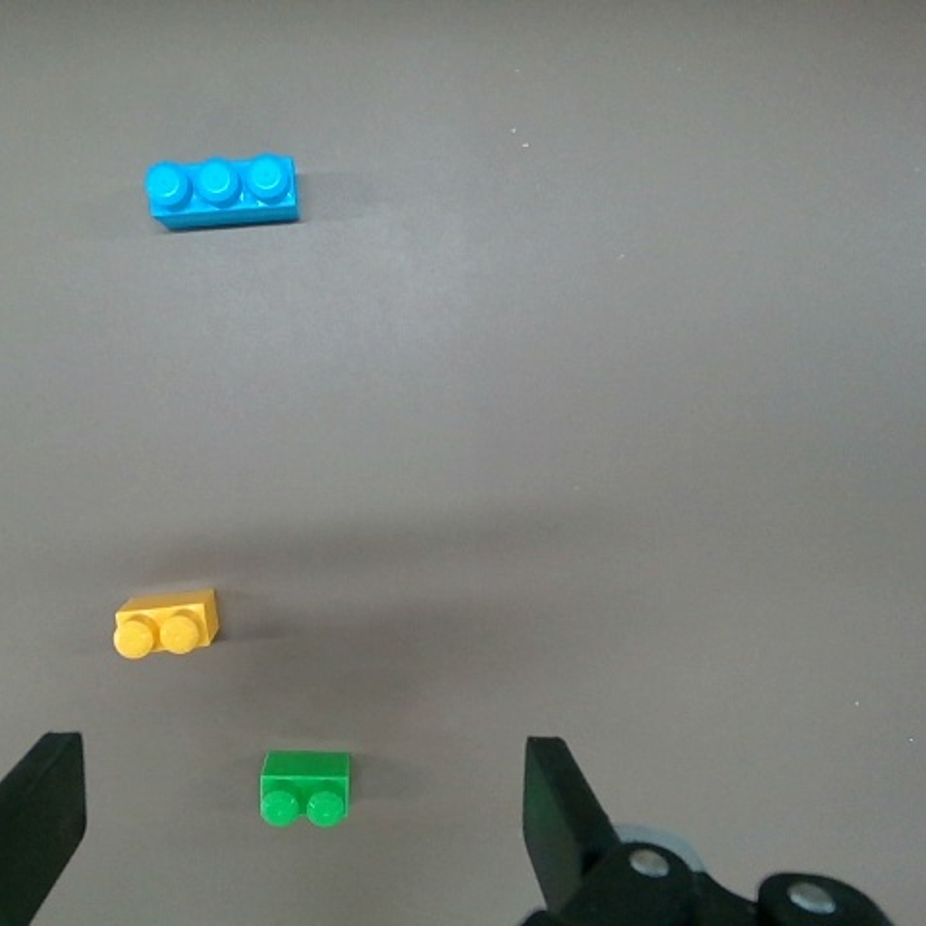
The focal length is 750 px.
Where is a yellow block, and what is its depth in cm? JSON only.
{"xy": [170, 626], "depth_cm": 50.0}
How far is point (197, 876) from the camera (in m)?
0.58
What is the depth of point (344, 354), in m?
0.53
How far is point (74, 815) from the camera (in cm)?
15.0
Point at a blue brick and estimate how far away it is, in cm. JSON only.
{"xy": [222, 190], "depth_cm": 47.1}
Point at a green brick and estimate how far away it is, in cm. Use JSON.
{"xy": [309, 788], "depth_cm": 52.8}
